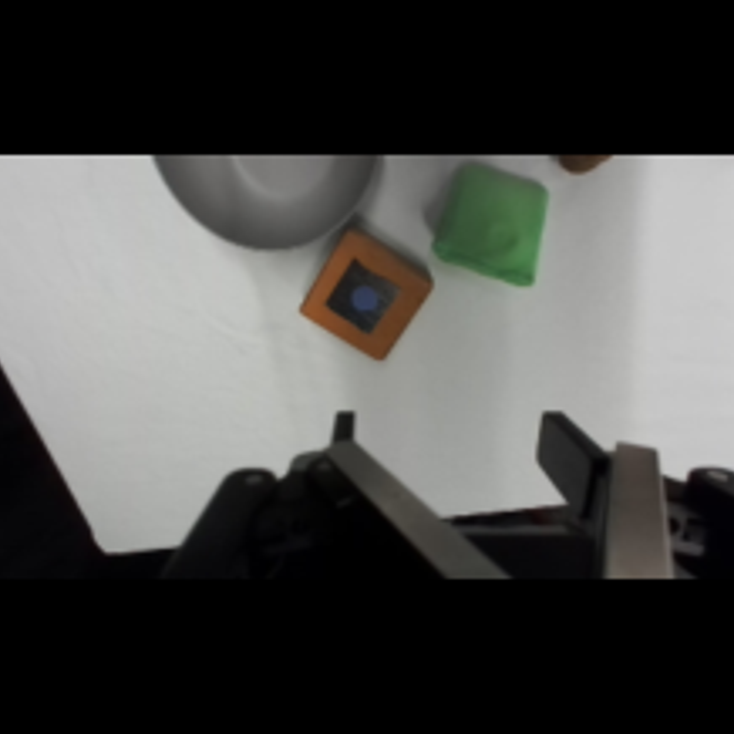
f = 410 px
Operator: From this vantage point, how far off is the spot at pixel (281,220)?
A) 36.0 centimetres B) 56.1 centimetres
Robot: A
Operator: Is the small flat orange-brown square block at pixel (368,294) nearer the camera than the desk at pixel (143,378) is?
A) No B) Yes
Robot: B
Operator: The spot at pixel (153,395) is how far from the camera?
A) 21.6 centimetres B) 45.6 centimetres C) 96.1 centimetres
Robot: B
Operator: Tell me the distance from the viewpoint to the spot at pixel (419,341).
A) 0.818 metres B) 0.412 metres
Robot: B
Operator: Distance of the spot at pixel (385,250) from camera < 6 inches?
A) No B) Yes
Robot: A
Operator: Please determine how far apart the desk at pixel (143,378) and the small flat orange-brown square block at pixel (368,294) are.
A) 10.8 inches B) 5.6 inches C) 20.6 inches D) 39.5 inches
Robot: A
